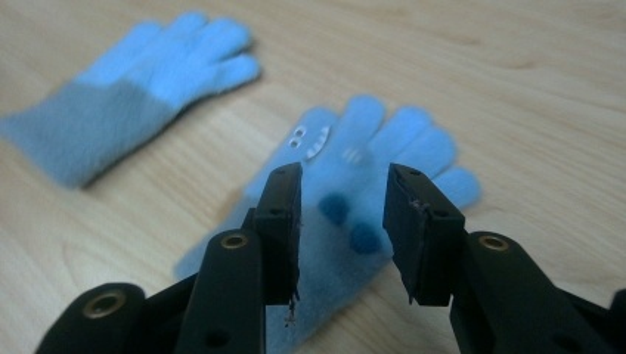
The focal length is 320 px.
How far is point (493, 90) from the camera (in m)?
0.178
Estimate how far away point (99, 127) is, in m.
0.155
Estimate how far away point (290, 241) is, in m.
0.076
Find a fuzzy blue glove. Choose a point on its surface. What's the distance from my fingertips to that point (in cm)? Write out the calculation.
Where the fingertips would meet: pixel (337, 195), depth ≈ 11.2 cm
Fuzzy blue glove: pixel (174, 64), depth ≈ 17.4 cm
Ahead = object depth - fingertip depth = 17.4 - 11.2 = 6.2 cm
Right of the fingertips ≈ -8.4 cm
Down from the fingertips ≈ -6.8 cm
Distance = √(ahead² + right² + down²) = √(6.2² + (-8.4)² + (-6.8)²) = 12.5 cm
